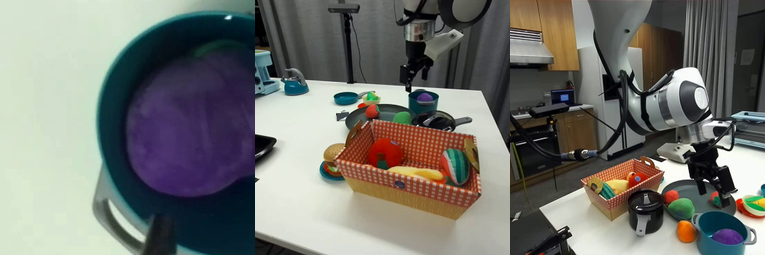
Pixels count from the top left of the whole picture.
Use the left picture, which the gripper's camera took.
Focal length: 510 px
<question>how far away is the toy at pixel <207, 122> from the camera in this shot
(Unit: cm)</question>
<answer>About 21.6 cm from the camera.</answer>
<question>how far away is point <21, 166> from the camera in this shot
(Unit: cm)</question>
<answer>About 36.5 cm from the camera.</answer>
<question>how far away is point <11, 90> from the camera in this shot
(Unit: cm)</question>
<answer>About 34.2 cm from the camera.</answer>
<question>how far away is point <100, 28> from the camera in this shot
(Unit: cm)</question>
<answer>About 29.9 cm from the camera.</answer>
